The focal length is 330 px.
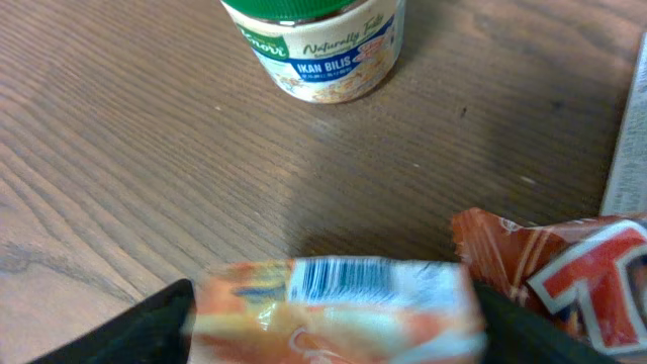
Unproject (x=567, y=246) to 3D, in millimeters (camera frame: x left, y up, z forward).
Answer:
(-66, -17, 88)

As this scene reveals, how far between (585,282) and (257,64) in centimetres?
15.9

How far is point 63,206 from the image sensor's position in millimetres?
172

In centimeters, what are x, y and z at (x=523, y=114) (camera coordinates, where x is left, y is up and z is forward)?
(-8.5, 2.9, 14.0)

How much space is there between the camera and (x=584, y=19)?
0.14 metres

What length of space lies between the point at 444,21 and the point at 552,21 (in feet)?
0.15

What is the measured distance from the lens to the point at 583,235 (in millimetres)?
88

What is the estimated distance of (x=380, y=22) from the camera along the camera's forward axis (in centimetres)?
11.3

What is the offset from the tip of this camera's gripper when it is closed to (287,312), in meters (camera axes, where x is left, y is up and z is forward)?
(0.007, 0.006, -0.025)

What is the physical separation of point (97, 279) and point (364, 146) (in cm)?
14.5

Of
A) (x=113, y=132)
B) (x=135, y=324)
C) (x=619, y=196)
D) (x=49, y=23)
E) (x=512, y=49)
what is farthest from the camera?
(x=49, y=23)

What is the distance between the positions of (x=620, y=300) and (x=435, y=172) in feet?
0.24

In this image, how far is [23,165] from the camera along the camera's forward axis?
0.598 feet

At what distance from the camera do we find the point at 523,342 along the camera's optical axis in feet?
0.22

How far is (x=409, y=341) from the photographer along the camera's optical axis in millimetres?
68

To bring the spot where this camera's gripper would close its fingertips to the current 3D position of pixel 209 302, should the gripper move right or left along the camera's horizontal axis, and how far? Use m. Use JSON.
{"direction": "left", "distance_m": 0.026}

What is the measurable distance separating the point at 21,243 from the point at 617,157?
284mm

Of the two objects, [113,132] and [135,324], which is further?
[113,132]

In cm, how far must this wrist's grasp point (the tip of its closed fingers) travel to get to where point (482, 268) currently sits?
5.0

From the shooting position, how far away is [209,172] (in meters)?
0.16

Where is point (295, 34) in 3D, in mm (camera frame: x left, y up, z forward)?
(9, 46, 103)

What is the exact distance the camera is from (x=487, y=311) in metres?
0.08

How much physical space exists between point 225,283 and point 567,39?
17.0 centimetres

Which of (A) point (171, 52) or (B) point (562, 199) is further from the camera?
(A) point (171, 52)

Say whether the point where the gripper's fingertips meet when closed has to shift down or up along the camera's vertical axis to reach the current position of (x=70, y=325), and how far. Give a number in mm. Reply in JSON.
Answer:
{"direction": "down", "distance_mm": 35}

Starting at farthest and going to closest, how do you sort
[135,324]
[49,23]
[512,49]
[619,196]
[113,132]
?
[49,23] → [113,132] → [512,49] → [619,196] → [135,324]

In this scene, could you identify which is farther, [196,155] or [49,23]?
[49,23]
